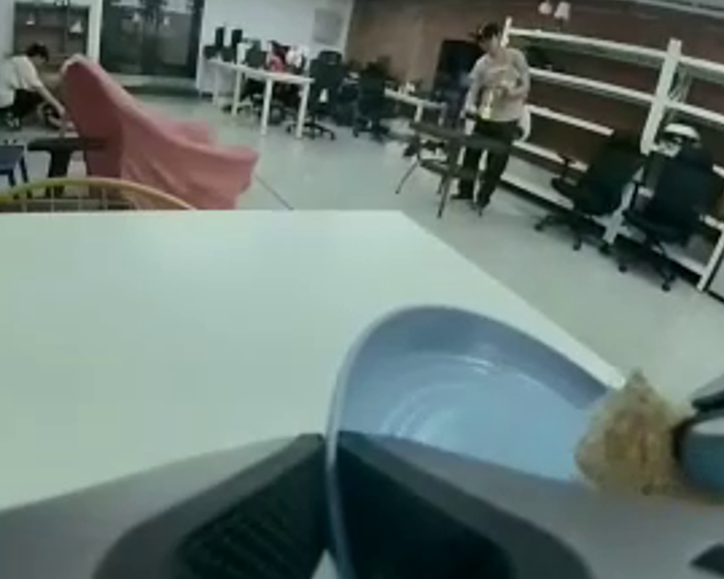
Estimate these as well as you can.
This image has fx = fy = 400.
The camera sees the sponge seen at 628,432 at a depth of 151 mm.
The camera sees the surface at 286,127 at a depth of 4908 mm.
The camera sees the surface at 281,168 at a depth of 3423 mm.
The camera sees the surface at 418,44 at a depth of 5171 mm.
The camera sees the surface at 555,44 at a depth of 3909 mm.
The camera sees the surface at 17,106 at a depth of 2958 mm.
